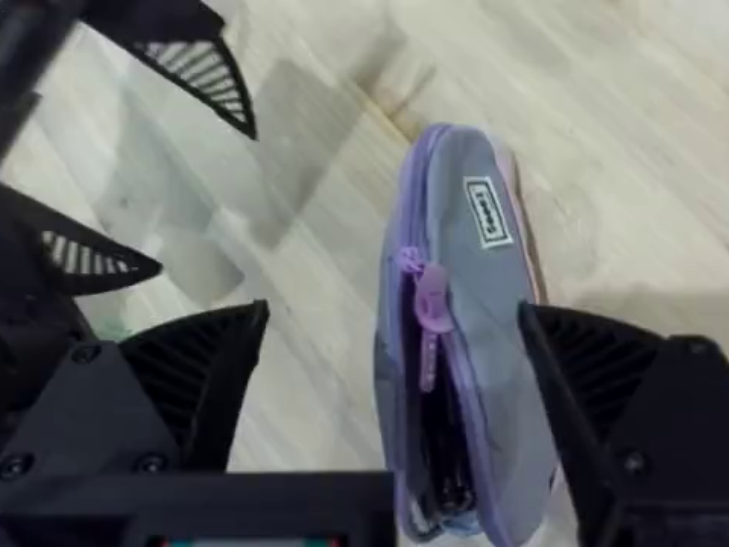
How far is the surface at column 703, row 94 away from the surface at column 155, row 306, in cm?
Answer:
39.8 cm
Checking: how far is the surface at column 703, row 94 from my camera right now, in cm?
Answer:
30.2 cm
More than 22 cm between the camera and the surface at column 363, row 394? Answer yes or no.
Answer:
yes
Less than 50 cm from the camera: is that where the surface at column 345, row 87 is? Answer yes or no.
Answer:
yes
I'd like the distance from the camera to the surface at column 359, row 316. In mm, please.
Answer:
374 mm
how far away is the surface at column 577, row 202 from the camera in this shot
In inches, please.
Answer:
12.8 in
